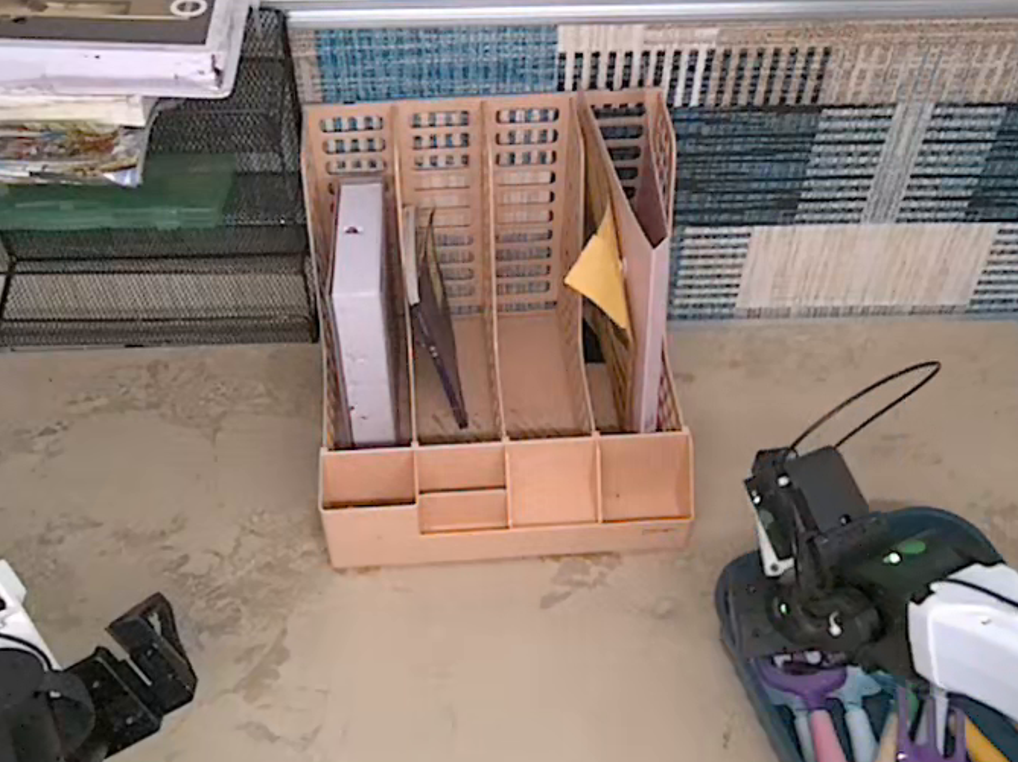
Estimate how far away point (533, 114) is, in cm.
108.3
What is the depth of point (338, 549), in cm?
102.8
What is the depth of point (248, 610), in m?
1.028
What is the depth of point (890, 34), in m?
1.022
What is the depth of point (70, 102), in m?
0.836
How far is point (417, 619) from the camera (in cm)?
101.8
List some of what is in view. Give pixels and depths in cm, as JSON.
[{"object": "yellow paper folder", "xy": [597, 279], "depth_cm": 91.2}, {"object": "white grey book", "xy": [362, 289], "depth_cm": 97.0}, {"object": "green folder on shelf", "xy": [172, 193], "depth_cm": 103.2}, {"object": "black mesh shelf rack", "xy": [242, 280], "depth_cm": 122.8}, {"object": "dark navy notebook", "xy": [423, 303], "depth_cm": 101.2}]
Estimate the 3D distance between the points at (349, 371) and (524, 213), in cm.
26.5
